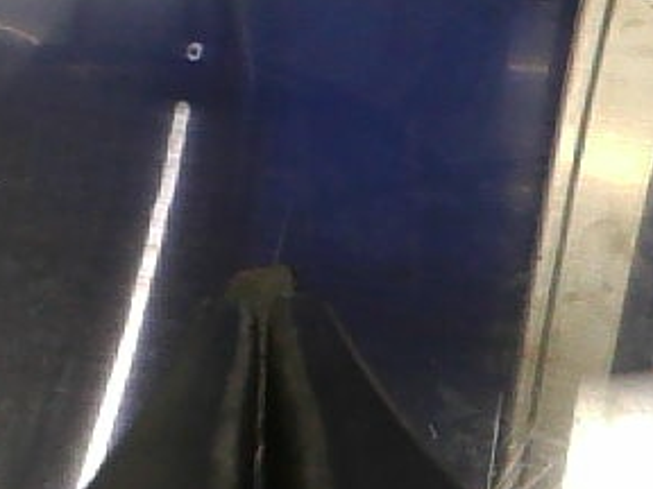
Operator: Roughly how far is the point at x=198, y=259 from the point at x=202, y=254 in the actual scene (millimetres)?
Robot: My estimate is 3 mm.
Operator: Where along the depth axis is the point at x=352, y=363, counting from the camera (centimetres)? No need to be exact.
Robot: The point at x=352, y=363 sits about 10 cm away.
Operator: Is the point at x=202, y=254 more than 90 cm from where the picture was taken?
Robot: no
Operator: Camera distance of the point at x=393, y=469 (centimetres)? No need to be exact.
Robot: It's 9 cm away.
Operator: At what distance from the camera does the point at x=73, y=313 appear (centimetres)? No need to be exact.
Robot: Estimated at 45 cm.
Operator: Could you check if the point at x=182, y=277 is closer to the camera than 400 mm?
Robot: no
